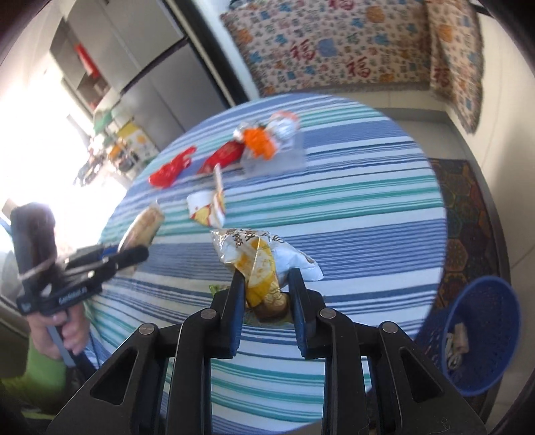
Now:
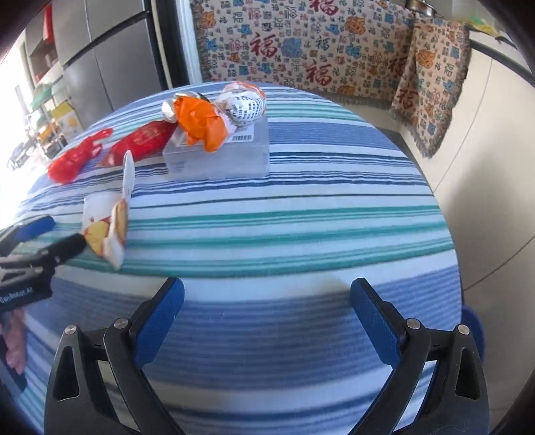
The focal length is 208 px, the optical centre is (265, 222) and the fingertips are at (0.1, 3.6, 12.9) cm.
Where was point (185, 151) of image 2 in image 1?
[254, 160]
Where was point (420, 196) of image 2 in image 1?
[415, 169]
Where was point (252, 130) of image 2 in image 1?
[292, 142]
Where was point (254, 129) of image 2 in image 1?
[294, 141]
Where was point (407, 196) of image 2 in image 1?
[404, 171]
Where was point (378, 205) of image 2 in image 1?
[378, 179]
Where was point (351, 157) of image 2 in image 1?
[363, 148]
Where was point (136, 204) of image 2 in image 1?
[228, 193]
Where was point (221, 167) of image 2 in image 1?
[277, 167]
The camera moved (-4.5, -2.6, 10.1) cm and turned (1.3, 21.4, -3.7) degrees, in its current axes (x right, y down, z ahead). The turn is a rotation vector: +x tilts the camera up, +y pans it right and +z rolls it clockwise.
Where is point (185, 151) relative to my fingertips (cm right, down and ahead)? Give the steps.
Same point in image 1: (254, 160)
Lens distortion: too large to triangulate
Depth by eye ≈ 14.9 cm
Right of the camera ≈ -6.3 cm
Down from the camera ≈ -5.7 cm
Offset = (right, down, depth) − fingertips = (-6.3, -5.7, 14.9) − (0.1, 3.6, 12.9) = (-6.4, -9.3, 2.0) cm
Would the fingertips close on that exact spot? no
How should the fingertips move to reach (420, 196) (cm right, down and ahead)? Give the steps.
Same point in image 1: (415, 169)
Lens distortion: large, but it has little effect on this depth
Without the rotation = (415, 169) rotated by (-1.3, -21.4, 3.7) degrees = (320, 188)
Shift in x = 320 − 420 = -100 px
Pixels from centre = 320 − 265 = 55 px
Depth = (focal length × move right − pixels from centre × move ahead) / shift = (208 × (-4.5) − 55 × 10.1) / (-100) = (-936 − 555.5) / (-100) = -1491.5 / (-100) = 14.9 cm
Right of the camera ≈ 14.0 cm
Down from the camera ≈ -2.4 cm
Offset = (right, down, depth) − fingertips = (14.0, -2.4, 14.9) − (0.1, 3.6, 12.9) = (13.9, -6.0, 2.0) cm
Would the fingertips close on that exact spot? no
